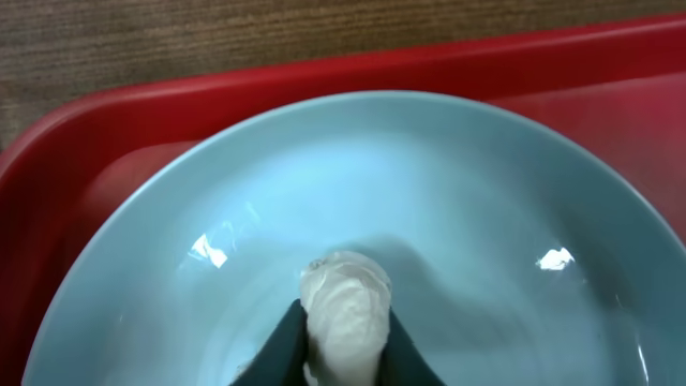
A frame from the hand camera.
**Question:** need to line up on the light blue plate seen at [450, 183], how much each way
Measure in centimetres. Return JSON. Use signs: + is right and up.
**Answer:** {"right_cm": 3.2, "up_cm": 3.0}

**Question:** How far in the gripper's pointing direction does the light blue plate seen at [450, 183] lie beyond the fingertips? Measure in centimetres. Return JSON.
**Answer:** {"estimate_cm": 2.2}

